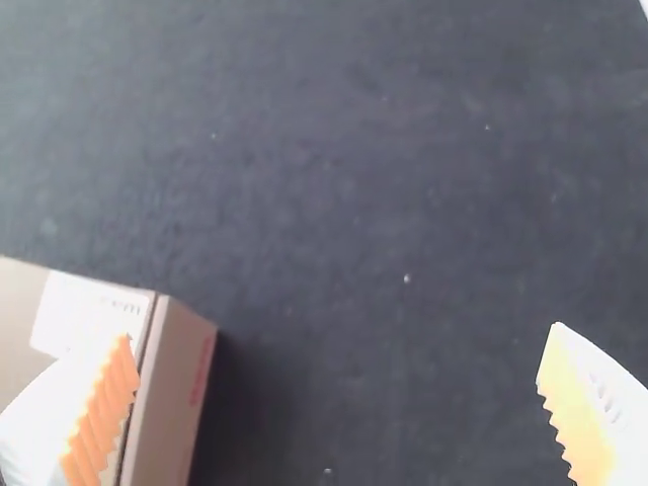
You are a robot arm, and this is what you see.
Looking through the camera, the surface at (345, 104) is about 397 mm away.
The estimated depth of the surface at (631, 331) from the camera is 320 mm.
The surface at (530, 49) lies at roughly 403 mm from the camera.
